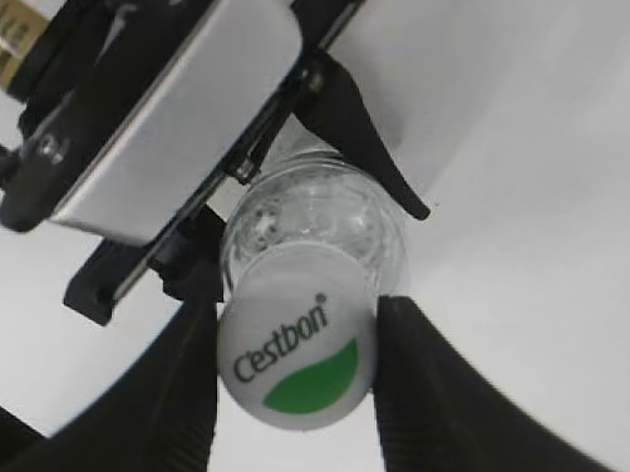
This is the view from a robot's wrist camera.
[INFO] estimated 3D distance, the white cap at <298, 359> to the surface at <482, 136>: 0.200 m
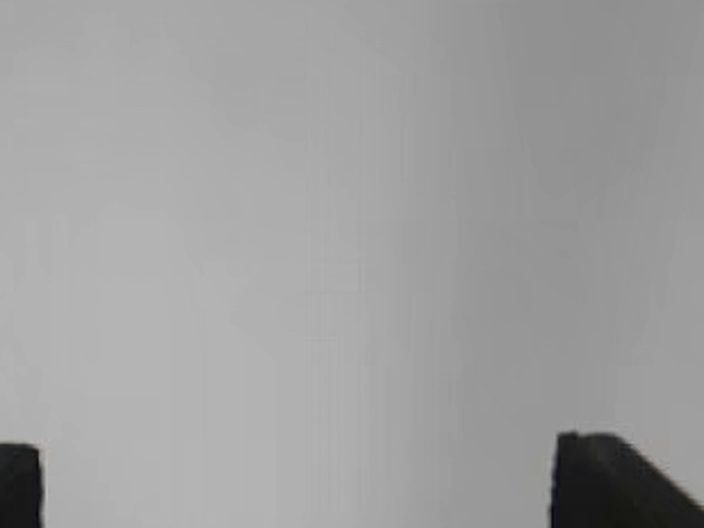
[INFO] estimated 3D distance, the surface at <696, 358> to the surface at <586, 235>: 0.052 m
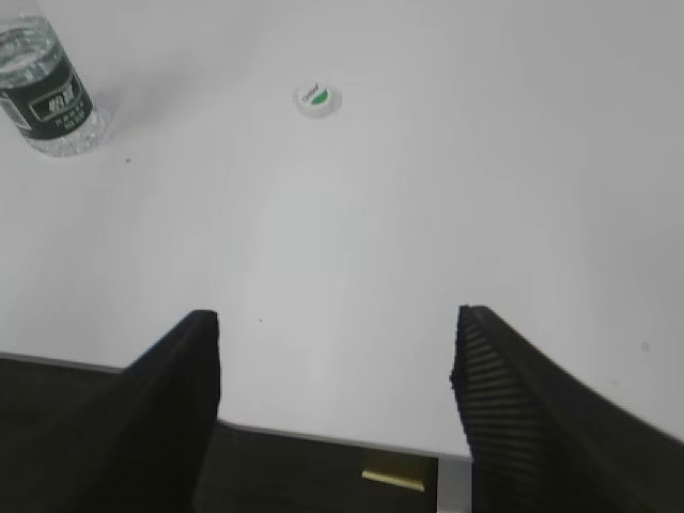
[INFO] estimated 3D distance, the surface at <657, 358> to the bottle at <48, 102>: 0.425 m
